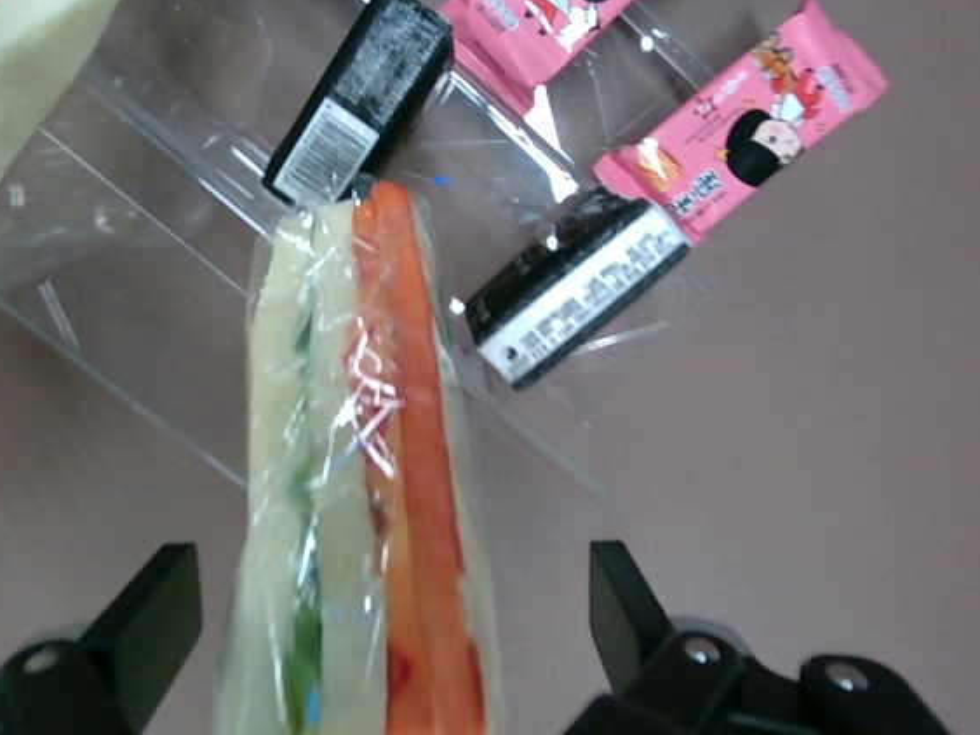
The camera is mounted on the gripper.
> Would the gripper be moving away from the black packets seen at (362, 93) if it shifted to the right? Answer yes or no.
Yes
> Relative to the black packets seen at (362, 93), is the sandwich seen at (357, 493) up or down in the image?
Down
